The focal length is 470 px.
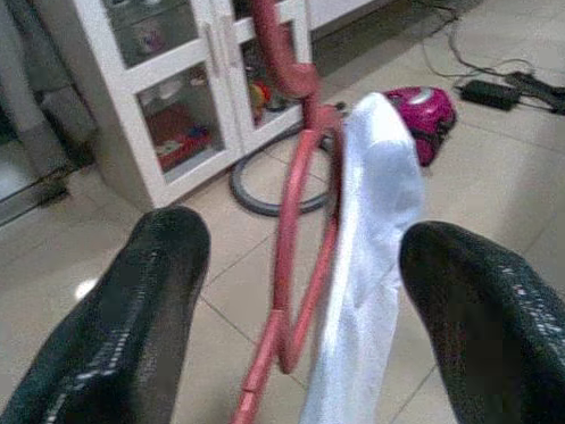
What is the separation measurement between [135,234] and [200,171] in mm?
1258

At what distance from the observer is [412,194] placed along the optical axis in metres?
0.254

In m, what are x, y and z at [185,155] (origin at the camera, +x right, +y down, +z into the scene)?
(-0.287, -0.170, 1.358)

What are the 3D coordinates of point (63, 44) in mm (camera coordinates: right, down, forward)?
(-517, -394, 1054)

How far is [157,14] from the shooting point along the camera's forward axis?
3.540 ft

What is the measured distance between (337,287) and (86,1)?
98.9cm

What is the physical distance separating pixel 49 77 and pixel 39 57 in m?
0.052

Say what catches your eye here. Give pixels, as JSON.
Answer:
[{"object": "hanger", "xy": [289, 251]}]

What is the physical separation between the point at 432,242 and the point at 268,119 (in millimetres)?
1366

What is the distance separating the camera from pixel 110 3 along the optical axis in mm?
1021

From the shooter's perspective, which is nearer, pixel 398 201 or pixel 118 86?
pixel 398 201

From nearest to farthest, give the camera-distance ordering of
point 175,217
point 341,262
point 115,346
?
point 115,346
point 175,217
point 341,262

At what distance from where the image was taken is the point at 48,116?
3.935 ft

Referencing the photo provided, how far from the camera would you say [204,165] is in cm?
132.2

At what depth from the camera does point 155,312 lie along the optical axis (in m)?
0.066

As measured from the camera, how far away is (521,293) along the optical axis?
6.9cm

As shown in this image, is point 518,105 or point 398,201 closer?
point 398,201

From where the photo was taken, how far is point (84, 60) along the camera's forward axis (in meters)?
1.025
